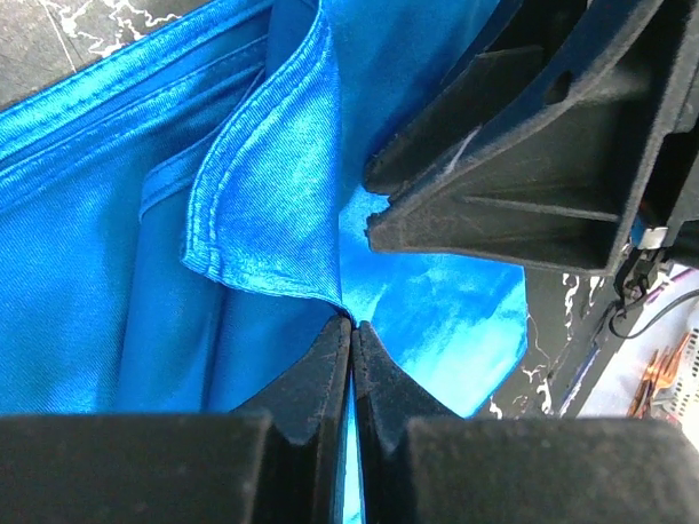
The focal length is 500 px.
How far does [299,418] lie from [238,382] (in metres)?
0.093

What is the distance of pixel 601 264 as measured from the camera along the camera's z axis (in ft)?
0.522

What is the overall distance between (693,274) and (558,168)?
0.590 metres

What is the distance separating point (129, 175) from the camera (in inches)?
5.59

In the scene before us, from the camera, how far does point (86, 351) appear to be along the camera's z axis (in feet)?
0.488

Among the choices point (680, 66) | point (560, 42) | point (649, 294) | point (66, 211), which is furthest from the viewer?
point (649, 294)

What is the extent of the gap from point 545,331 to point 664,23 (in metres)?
0.297

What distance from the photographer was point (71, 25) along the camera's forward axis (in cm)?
12.3

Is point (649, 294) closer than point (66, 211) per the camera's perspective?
No

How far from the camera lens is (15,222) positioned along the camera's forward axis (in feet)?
0.417

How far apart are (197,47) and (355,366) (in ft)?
0.338

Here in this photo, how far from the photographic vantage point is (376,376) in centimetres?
9.5

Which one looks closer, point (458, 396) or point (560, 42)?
point (560, 42)

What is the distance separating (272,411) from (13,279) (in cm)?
9.5

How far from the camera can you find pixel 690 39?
0.106m

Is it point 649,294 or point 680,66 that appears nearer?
point 680,66

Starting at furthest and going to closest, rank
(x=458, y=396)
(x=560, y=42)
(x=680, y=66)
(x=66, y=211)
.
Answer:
(x=458, y=396), (x=560, y=42), (x=66, y=211), (x=680, y=66)

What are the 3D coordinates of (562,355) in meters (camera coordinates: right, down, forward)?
(0.184, 0.081, 0.422)

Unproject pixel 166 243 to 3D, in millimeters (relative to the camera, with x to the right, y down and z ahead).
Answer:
(-55, -6, 149)

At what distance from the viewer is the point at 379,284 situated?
22.9 cm

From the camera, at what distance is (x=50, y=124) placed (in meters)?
0.125

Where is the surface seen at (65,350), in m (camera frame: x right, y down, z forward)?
(-0.083, 0.026, 0.145)

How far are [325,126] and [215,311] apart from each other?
6.9cm
